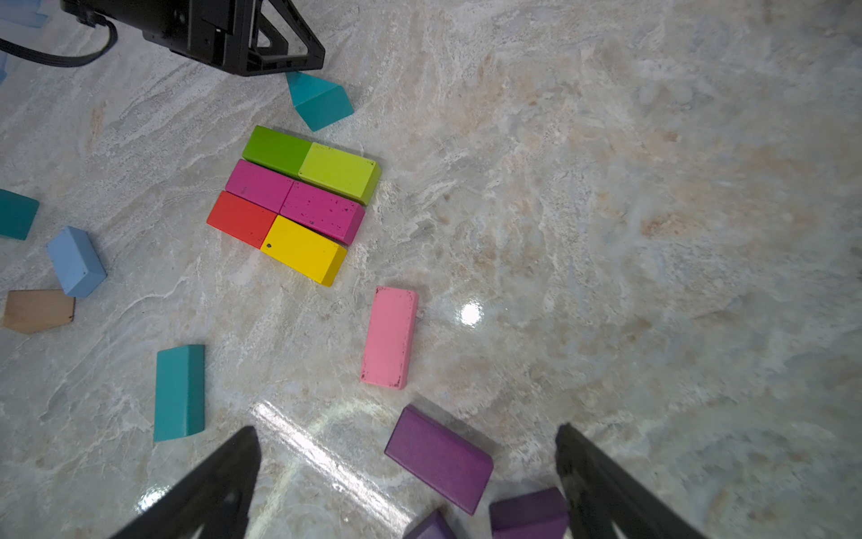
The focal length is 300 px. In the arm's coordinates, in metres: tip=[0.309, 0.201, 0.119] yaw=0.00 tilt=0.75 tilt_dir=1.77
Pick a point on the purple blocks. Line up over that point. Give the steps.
Purple blocks: pixel (437, 457)
Going straight down, the gripper lands at: (444, 399)
Error right in the picture ≈ -0.003 m
Error up in the picture ≈ -0.029 m
Picture right, in the arm's axes = (cos(yaw), sin(yaw)) = (cos(0.00), sin(0.00)) = (1.000, 0.000)
Picture up, in the arm's axes = (-sin(yaw), cos(yaw)) = (0.000, 1.000)
Move = error right × picture right + error up × picture up = -0.003 × (1.000, 0.000) + (-0.029) × (0.000, 1.000) = (-0.003, -0.029) m
Target = tip + move = (0.309, 0.201) + (-0.003, -0.029) = (0.306, 0.172) m
Distance to move = √((-0.003)² + (-0.029)²) = 0.029 m
Lined up before moving (within 0.02 m)? 0.029 ≥ 0.02, so no
